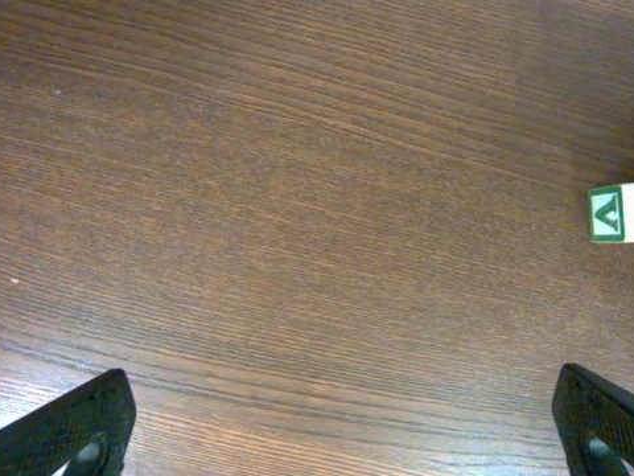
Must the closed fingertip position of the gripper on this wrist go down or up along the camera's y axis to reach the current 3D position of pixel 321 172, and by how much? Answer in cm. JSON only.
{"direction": "up", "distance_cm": 7.1}

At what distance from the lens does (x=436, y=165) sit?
9.51 inches

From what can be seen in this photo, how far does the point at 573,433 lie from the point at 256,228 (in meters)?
0.189

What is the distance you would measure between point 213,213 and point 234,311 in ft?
0.185

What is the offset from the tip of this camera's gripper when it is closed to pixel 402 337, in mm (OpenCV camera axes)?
(43, 23, 146)

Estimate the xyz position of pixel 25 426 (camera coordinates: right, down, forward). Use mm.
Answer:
(-46, 30, 71)

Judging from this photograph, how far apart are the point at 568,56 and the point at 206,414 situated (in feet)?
0.962

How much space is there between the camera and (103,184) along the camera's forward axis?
250 millimetres

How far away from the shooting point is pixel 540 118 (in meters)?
0.239

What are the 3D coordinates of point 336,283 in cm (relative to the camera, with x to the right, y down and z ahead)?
(1.1, 2.6, 24.3)

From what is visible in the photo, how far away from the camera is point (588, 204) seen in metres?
0.237

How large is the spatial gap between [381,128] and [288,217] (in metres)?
0.073

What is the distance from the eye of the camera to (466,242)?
0.240m

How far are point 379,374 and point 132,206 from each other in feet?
0.554

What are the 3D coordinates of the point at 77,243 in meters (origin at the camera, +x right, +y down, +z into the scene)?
(-0.134, 0.003, 0.250)

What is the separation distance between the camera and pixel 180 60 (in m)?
0.249

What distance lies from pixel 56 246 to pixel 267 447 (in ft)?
0.539

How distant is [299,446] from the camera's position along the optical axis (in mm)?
243

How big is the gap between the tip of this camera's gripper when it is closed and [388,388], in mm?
159

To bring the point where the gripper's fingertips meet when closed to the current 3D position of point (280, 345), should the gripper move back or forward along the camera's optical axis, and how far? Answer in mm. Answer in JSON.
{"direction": "forward", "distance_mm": 149}

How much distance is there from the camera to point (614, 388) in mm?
79

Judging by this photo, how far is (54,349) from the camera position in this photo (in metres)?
0.250
